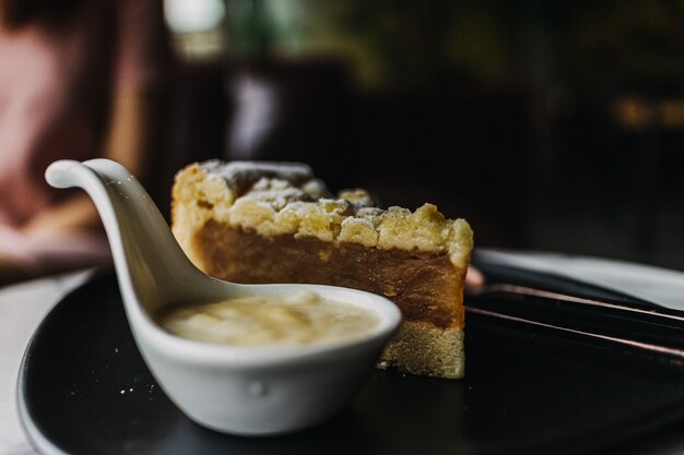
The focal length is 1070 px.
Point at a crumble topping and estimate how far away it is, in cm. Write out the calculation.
Location: (306, 208)
Edge pixels: (175, 187), (472, 239)
Size in pixels = √((472 - 175)² + (239 - 187)²) = 302 px
True size ≈ 10.9 cm
Distance = focal length × true size / size in pixels = 1070 × 10.9 / 302 = 38.6 cm
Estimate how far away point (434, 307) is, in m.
0.359
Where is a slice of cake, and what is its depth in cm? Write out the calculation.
Location: (330, 248)
Edge pixels: (175, 182), (461, 304)
Size in pixels = √((461 - 175)² + (304 - 182)²) = 311 px
True size ≈ 10.8 cm
Distance = focal length × true size / size in pixels = 1070 × 10.8 / 311 = 37.2 cm
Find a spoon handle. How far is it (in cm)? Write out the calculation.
Location: (130, 228)
Edge pixels: (73, 160), (183, 297)
Size in pixels = √((183 - 73)² + (297 - 160)²) = 176 px
True size ≈ 5.3 cm
Distance = focal length × true size / size in pixels = 1070 × 5.3 / 176 = 32.2 cm
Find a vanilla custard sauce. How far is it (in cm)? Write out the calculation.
Location: (268, 320)
Edge pixels: (156, 320), (377, 320)
Size in pixels = 377 - 156 = 221 px
True size ≈ 6.3 cm
Distance = focal length × true size / size in pixels = 1070 × 6.3 / 221 = 30.5 cm
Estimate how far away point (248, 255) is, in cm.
39.5
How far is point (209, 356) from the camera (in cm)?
27.5
